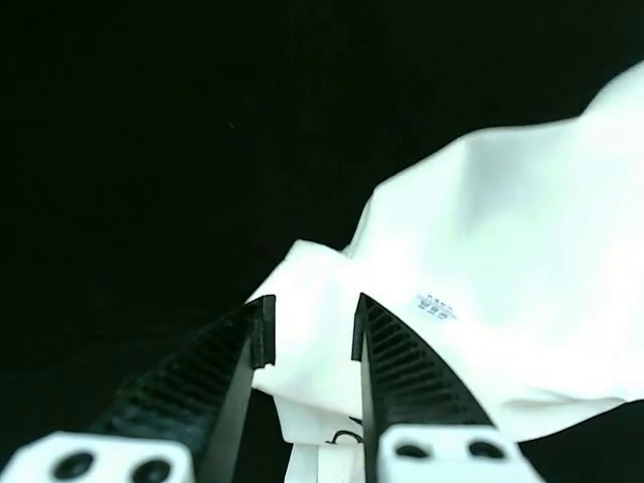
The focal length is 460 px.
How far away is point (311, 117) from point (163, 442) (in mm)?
136

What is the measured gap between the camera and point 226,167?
0.606ft

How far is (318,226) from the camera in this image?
187 millimetres

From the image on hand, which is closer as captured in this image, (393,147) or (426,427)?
(426,427)

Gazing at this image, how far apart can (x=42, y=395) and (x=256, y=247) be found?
4.40 inches

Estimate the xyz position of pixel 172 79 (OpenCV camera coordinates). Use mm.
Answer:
(-55, -61, 181)

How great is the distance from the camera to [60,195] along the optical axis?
18.6 cm

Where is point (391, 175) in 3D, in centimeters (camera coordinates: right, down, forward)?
(3.3, -2.4, 18.5)

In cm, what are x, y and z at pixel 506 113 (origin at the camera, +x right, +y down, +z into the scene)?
(7.7, -4.8, 18.1)

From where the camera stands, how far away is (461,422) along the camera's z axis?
82 millimetres

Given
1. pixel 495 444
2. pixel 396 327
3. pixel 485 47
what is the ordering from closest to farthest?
1. pixel 495 444
2. pixel 396 327
3. pixel 485 47

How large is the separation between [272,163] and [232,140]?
0.018m

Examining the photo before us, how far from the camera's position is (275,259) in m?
0.189

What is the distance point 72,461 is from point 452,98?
0.169m

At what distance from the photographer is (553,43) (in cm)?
17.9

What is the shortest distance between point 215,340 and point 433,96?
0.423 ft

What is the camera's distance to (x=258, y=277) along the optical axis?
191mm

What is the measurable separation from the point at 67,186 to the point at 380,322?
0.141 meters

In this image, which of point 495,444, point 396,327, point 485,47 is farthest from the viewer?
point 485,47

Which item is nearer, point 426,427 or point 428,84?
point 426,427

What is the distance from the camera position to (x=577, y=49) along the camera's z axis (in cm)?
17.9

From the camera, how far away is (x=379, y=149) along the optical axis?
0.183 m

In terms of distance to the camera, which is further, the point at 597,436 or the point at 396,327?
the point at 597,436
